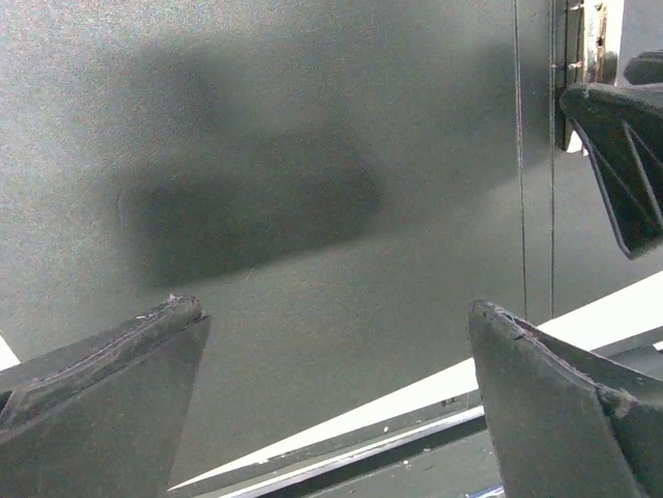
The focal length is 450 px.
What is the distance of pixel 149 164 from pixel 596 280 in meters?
0.255

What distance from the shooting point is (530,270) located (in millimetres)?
246

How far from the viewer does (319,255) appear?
0.661 feet

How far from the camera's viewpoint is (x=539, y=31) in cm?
19.3

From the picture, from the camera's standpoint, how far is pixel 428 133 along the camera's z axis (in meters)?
0.195

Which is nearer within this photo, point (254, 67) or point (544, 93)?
point (254, 67)

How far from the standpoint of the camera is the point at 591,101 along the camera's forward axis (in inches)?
7.25

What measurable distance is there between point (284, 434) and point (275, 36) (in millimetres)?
189

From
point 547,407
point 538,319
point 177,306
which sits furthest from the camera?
point 538,319

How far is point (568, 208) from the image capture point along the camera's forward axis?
0.237 m

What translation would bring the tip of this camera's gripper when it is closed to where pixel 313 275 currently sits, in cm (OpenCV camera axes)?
(-0.9, -0.7, 5.5)

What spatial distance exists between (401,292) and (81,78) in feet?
0.521

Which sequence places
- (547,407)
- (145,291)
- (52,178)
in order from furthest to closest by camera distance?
(145,291) → (52,178) → (547,407)

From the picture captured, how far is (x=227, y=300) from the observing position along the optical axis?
7.72 inches

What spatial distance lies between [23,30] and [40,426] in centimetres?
12.6

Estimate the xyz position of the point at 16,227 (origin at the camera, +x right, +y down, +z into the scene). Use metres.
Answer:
(-0.111, -0.007, 0.160)

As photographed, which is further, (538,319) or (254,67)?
(538,319)

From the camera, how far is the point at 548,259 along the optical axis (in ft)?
0.812

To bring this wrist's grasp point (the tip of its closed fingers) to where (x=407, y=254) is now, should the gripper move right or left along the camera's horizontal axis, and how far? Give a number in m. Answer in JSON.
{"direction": "right", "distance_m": 0.036}

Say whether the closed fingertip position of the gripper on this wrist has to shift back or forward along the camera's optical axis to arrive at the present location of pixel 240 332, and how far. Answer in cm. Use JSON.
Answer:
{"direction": "forward", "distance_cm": 5.5}

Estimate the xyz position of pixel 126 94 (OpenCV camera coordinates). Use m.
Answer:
(-0.070, -0.052, 0.155)

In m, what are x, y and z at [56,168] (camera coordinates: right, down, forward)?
(-0.094, -0.028, 0.157)

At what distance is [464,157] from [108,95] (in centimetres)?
14.6

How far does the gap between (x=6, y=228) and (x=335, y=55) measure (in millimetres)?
133

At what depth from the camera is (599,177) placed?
0.189 meters

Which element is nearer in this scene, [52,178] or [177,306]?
[177,306]

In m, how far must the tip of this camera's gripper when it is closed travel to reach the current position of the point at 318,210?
0.057
